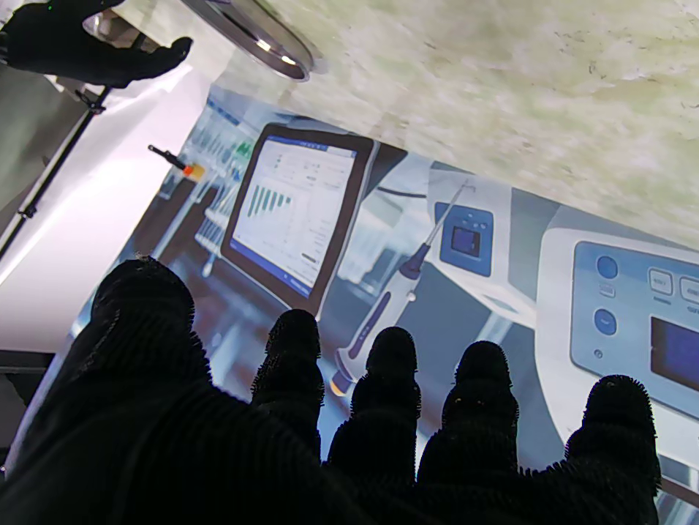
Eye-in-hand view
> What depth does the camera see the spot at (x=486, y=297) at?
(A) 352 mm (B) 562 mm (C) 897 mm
B
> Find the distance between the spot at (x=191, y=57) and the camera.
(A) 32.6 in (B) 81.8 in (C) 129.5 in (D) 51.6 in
A
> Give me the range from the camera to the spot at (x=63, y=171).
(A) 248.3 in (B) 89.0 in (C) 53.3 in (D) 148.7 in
C
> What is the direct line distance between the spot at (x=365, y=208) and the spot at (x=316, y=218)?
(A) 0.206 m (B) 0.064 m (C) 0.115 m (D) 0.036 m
C
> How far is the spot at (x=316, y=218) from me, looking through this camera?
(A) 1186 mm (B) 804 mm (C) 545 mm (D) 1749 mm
B
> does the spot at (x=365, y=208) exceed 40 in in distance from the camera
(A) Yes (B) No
B
